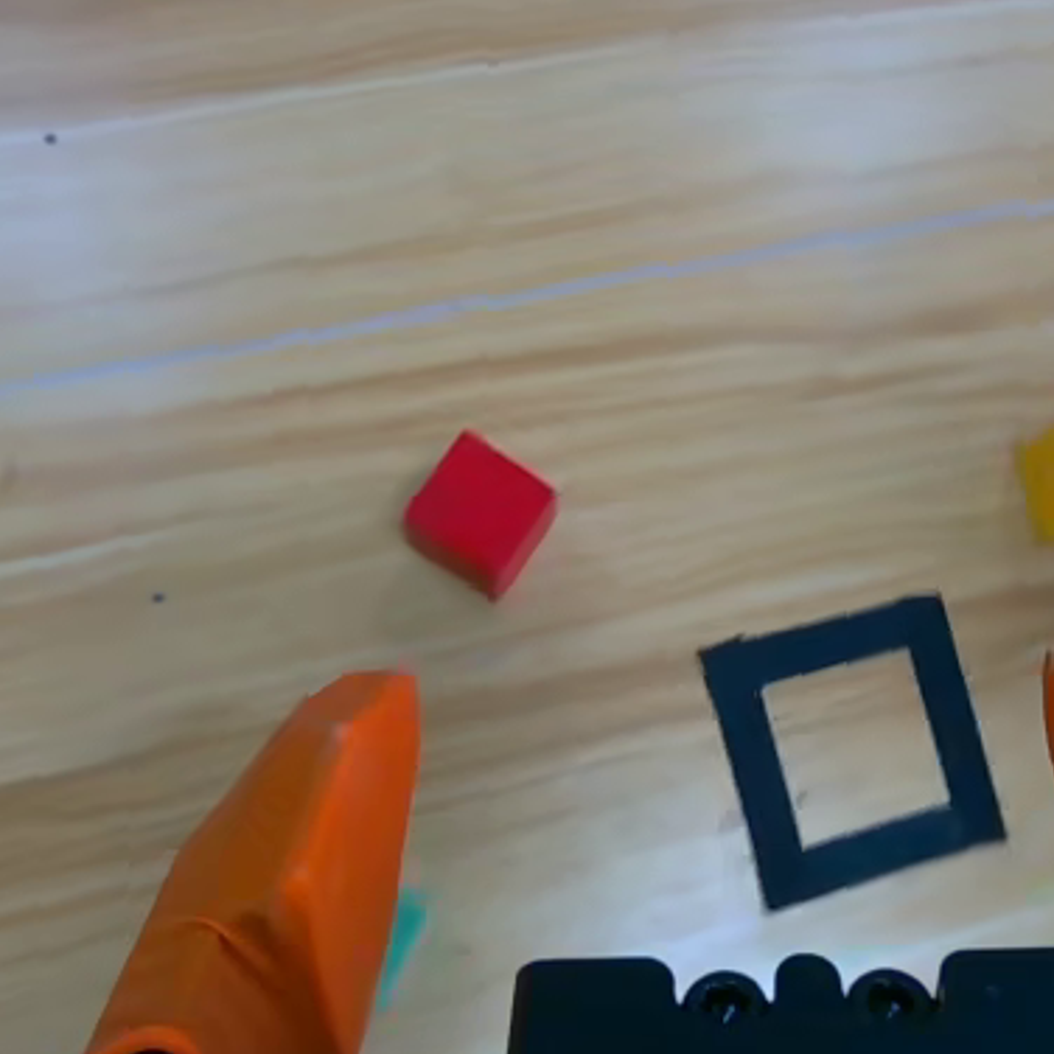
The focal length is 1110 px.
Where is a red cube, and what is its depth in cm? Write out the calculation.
Location: (483, 511)
Edge pixels: (428, 480), (533, 550)
Apparent size = √((533 - 428)² + (550 - 480)²) = 126 px
Actual size ≈ 4.3 cm
Distance = focal length × actual size / apparent size = 1110 × 4.3 / 126 = 37.9 cm
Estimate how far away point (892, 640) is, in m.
0.438
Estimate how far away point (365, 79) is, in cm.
44.4
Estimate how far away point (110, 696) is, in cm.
39.3
